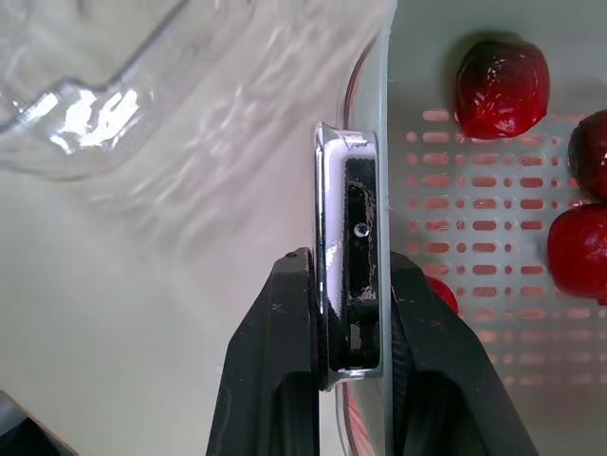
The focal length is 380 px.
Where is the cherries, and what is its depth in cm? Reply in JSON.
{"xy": [503, 75], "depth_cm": 12.0}
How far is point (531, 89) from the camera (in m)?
0.121
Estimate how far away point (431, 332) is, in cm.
6.2
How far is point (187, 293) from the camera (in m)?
0.170
